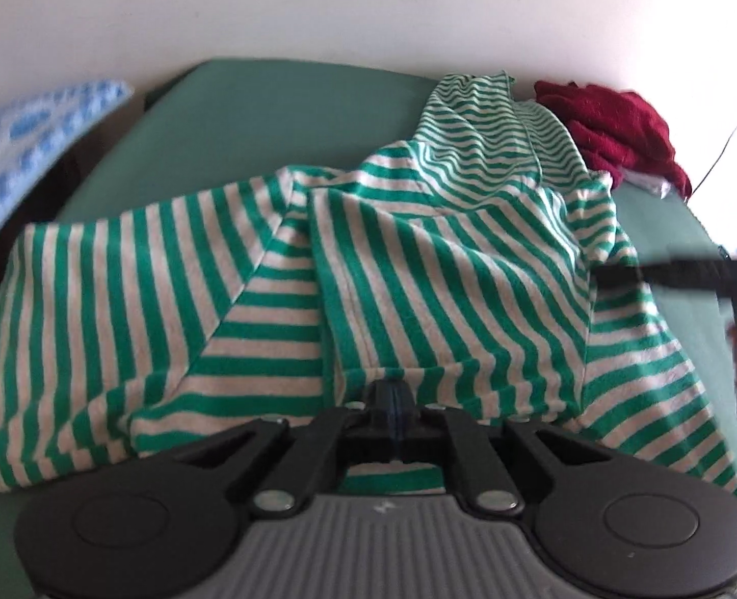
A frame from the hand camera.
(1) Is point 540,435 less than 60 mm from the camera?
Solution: nope
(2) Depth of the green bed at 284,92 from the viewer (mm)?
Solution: I'd estimate 377 mm.
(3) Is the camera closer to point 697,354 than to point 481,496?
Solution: nope
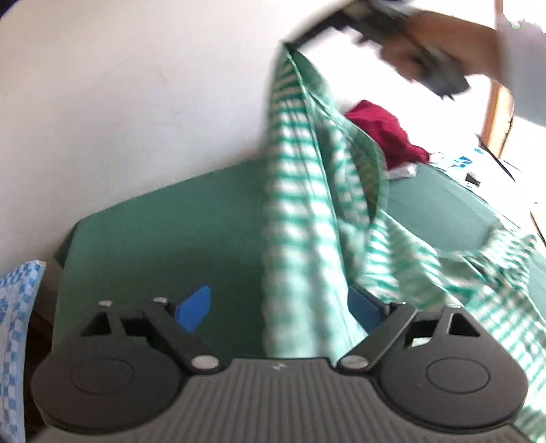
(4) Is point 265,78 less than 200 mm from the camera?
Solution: nope
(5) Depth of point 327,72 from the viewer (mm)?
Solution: I'd estimate 472 mm.
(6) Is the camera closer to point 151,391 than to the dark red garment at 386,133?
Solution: yep
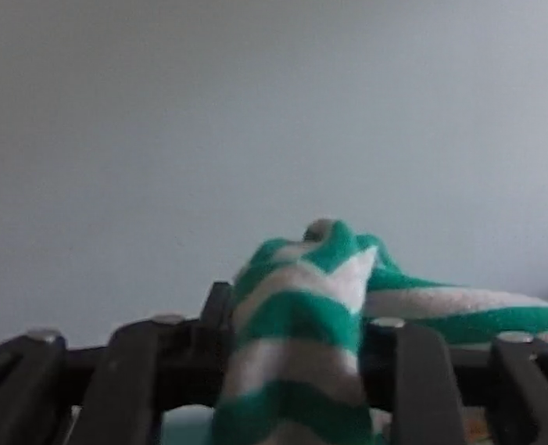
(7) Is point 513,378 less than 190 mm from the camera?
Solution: yep
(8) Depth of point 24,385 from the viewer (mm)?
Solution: I'd estimate 79 mm.
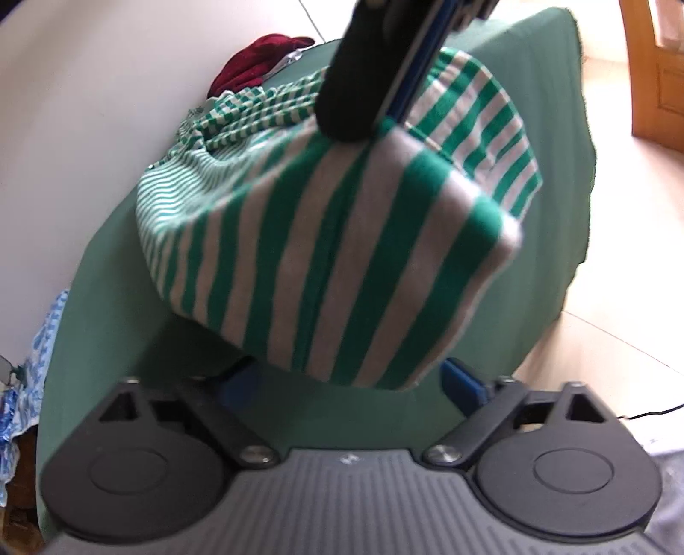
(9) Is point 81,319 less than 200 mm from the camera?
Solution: nope
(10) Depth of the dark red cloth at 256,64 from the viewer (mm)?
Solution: I'd estimate 595 mm.
